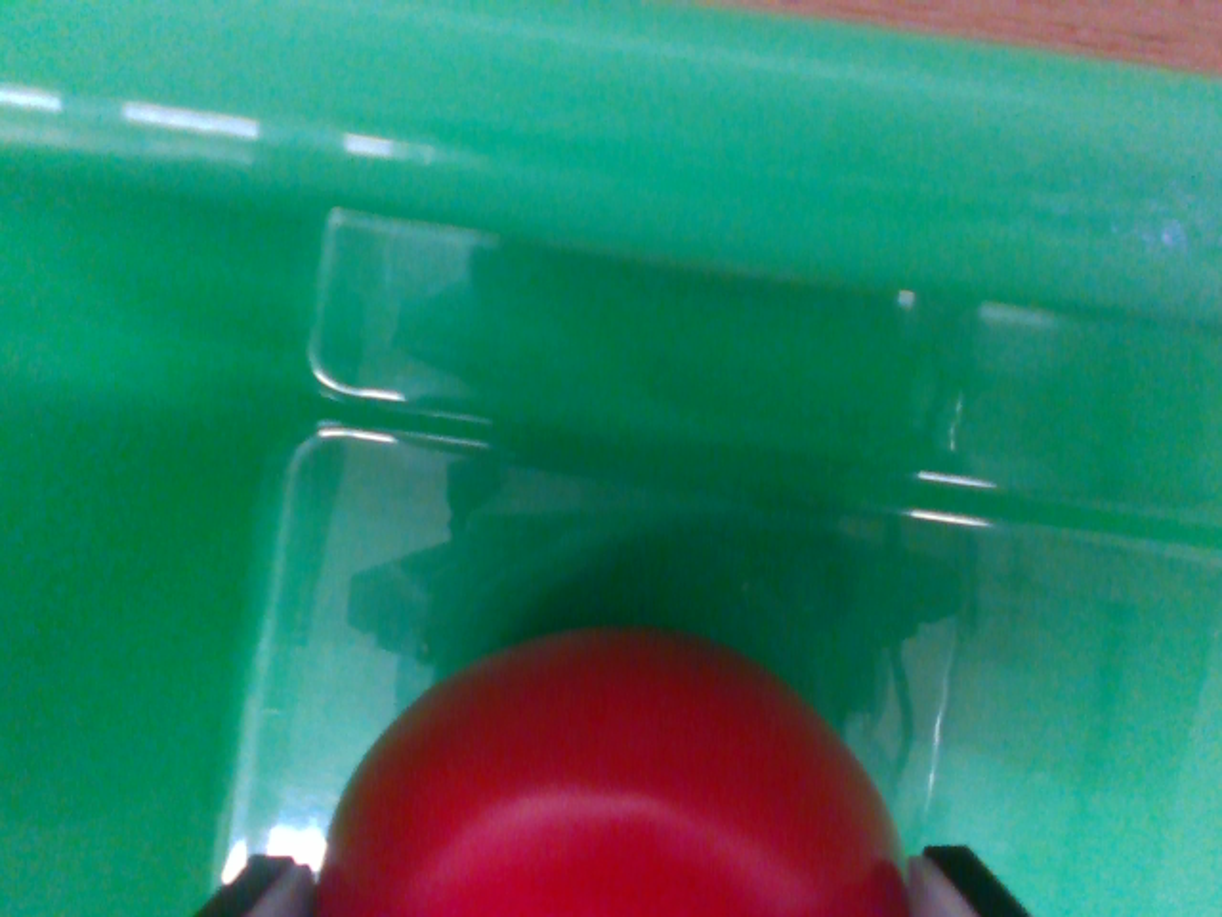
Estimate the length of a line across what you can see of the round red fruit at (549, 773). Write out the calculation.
Physical size ~ 6.1 cm
Edges: (358, 773), (863, 773)
Apparent size = 863 - 358 = 505 px
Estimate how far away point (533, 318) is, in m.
0.18
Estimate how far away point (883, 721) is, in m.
0.19
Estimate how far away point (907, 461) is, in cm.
18.1
